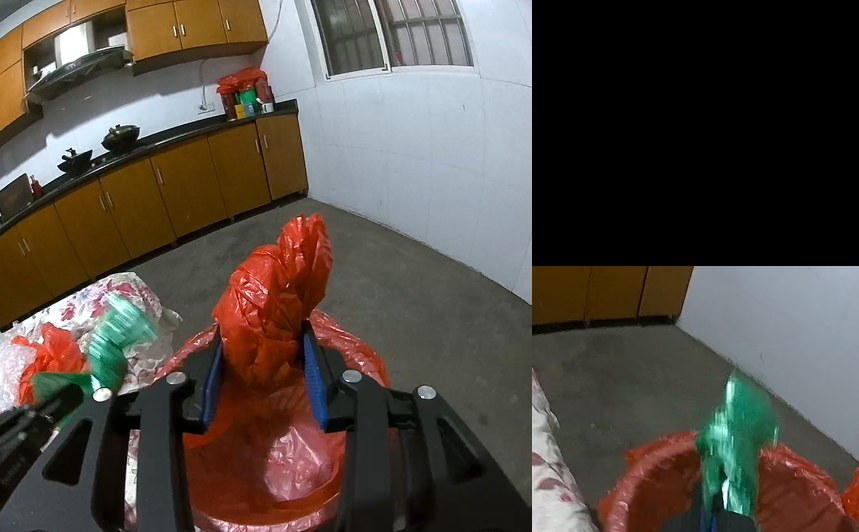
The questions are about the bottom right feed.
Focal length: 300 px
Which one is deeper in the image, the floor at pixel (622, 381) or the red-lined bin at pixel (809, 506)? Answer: The floor is more distant.
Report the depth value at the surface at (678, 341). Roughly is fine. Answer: I'd say 2.0 m.
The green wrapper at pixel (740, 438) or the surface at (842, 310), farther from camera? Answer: It's the surface at (842, 310).
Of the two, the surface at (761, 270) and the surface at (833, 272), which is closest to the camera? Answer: That's the surface at (833, 272).
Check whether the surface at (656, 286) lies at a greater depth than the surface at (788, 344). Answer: Yes.
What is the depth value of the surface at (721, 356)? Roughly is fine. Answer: Approximately 2.0 m.
